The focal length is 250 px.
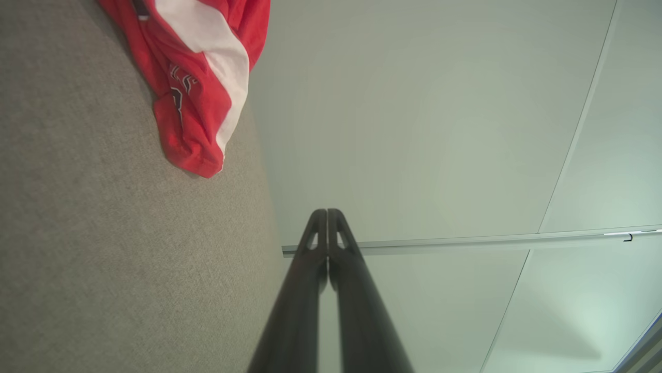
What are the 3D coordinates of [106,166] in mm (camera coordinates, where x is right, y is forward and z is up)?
(-135, 147, 19)

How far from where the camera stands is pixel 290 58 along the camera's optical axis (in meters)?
0.66

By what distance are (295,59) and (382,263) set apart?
30.33 inches

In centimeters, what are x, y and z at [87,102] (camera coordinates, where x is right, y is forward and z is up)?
(-13.8, 13.6, 5.4)

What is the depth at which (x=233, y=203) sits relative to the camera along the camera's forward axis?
311 millimetres

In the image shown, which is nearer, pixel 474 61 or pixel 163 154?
pixel 163 154

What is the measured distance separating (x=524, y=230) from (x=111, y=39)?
114.4 cm

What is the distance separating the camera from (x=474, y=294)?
105.8 cm

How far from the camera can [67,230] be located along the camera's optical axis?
126 millimetres

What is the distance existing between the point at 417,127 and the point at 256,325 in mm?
654

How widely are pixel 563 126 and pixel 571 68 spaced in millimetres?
158

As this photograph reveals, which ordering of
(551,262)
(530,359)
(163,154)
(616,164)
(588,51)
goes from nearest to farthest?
(163,154) < (588,51) < (616,164) < (551,262) < (530,359)

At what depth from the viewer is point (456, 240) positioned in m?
0.93

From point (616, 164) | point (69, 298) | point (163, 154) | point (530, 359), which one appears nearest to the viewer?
point (69, 298)

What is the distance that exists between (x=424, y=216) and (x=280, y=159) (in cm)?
52.8

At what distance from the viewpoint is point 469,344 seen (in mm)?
1252

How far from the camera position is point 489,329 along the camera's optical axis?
1176 mm

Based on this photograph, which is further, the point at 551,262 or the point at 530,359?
the point at 530,359

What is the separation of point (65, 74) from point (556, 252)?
130.2 centimetres

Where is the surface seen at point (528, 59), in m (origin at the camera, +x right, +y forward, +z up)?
(0.517, 0.645, 0.366)

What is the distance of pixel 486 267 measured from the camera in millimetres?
985

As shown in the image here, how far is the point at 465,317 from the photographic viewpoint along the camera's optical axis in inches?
44.68

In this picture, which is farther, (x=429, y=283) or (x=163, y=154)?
(x=429, y=283)
